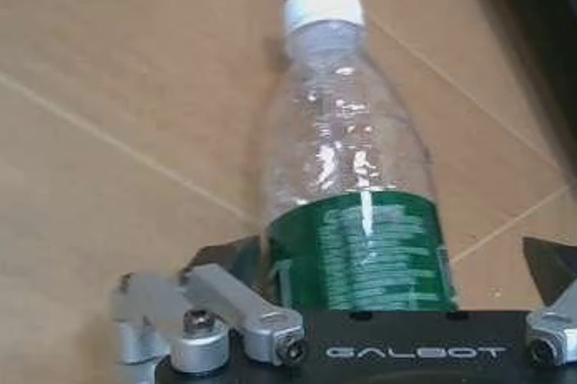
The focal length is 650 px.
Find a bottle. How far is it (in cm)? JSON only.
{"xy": [353, 241], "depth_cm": 19.5}
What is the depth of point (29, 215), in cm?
18.0
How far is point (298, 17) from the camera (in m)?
0.253
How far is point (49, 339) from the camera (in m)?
0.170
